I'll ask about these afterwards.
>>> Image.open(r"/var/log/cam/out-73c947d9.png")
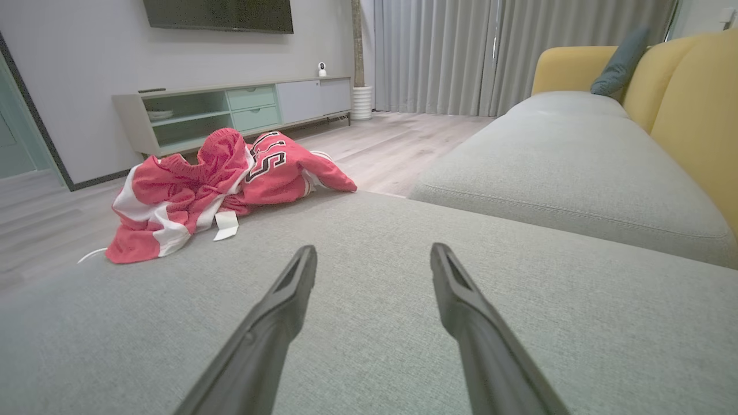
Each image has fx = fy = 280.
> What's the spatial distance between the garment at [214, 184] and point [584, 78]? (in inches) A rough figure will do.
The straight-line distance between the garment at [214, 184] and point [584, 78] is 106 inches.
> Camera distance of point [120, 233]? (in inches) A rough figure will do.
Point [120, 233] is at a depth of 14 inches.
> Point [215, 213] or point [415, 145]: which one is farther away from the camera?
Between point [415, 145] and point [215, 213], the one that lies farther from the camera is point [415, 145].
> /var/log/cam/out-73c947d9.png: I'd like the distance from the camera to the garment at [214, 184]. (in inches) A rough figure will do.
Relative to the camera, the garment at [214, 184] sits at a depth of 16 inches.
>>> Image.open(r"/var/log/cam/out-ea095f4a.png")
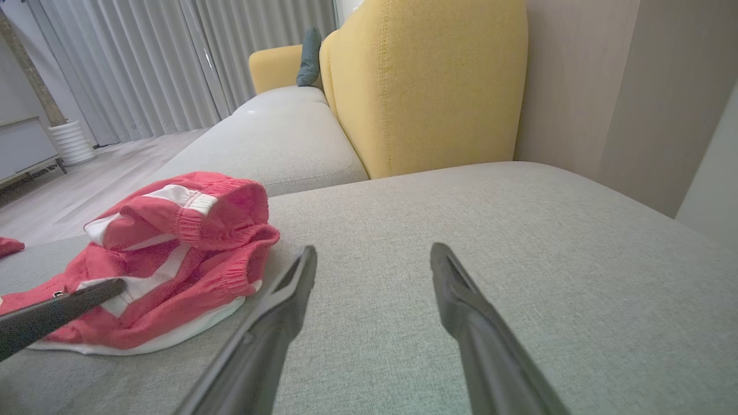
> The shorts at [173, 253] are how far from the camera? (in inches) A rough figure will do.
The camera sees the shorts at [173, 253] at a depth of 9 inches.
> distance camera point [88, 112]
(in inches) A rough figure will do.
From where the picture was taken, point [88, 112] is about 121 inches away.
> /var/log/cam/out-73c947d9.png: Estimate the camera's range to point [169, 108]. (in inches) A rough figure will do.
Along the camera's viewing axis, point [169, 108] is 70 inches out.
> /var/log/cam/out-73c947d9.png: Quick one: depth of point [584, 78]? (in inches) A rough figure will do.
The picture puts point [584, 78] at a depth of 81 inches.
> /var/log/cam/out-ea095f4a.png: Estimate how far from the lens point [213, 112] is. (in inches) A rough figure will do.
Judging by eye, point [213, 112] is 133 inches from the camera.
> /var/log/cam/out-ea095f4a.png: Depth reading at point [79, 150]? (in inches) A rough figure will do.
The range from the camera to point [79, 150] is 102 inches.
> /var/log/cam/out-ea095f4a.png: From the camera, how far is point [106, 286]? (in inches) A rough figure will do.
The estimated depth of point [106, 286] from the camera is 7 inches.
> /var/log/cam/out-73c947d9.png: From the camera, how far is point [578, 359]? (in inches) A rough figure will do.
The depth at point [578, 359] is 7 inches.
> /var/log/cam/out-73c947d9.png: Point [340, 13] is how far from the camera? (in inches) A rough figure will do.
Judging by eye, point [340, 13] is 123 inches from the camera.
